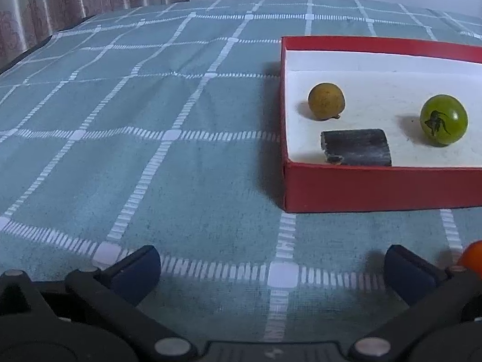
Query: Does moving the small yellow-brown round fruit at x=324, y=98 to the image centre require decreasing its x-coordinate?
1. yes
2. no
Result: 1.
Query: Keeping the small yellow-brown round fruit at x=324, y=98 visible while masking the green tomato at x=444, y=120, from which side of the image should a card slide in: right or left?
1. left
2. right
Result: 2.
